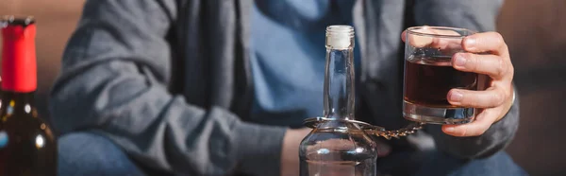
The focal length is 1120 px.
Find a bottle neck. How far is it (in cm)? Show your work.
Location: (339, 84)
Endpoints: (339, 118), (340, 49)
Size in the image = √((340 - 339)² + (118 - 49)²) = 69 px
Physical size ≈ 6.8 cm
Distance = focal length · physical size / size in the image = 1120 · 6.8 / 69 = 110.4 cm
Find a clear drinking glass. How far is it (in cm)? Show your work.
Location: (435, 76)
Endpoints: (432, 26), (438, 123)
Size in the image = √((438 - 432)² + (123 - 26)²) = 97 px
Physical size ≈ 10.1 cm
Distance = focal length · physical size / size in the image = 1120 · 10.1 / 97 = 116.6 cm
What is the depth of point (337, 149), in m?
1.145
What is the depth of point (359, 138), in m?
1.146
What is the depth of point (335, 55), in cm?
110.6
